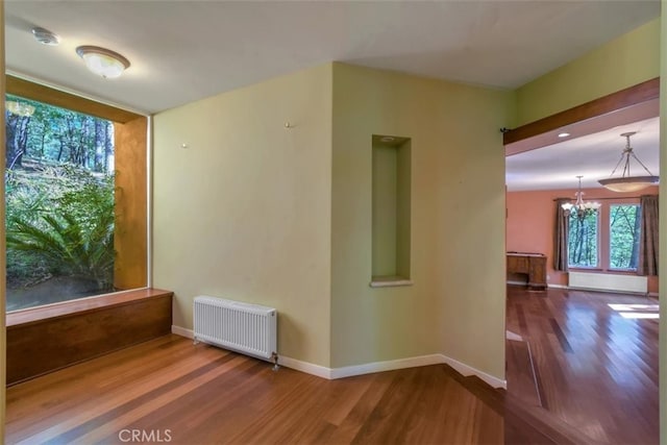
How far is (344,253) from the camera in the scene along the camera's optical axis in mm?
2432

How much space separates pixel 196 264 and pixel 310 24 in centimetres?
263

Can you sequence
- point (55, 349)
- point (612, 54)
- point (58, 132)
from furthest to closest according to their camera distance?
point (58, 132) → point (55, 349) → point (612, 54)

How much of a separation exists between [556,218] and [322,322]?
323 inches

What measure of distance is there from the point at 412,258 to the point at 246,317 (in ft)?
5.46

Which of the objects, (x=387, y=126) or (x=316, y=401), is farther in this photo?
(x=387, y=126)

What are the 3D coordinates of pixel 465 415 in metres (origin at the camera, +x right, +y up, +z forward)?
(0.92, -1.34, 1.95)

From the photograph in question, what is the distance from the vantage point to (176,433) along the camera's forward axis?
5.86 ft

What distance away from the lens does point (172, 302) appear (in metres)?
3.39

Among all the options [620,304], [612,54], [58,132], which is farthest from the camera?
[620,304]

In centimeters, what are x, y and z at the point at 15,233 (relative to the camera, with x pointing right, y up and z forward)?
(-302, -11, 266)

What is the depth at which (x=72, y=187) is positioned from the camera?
10.1ft

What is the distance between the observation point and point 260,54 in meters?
2.29

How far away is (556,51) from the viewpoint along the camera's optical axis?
2.21 metres

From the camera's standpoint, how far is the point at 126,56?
2.32 meters

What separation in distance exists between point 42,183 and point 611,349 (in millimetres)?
7328

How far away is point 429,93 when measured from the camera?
8.74 ft

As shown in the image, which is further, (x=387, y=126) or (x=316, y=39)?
(x=387, y=126)

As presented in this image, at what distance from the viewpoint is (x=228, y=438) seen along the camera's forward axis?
1746mm

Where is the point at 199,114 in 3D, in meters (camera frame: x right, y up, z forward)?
(-1.51, 1.22, 3.17)

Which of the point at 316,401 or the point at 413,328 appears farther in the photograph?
the point at 413,328

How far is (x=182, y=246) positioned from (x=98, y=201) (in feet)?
3.70

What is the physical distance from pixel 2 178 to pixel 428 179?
104 inches
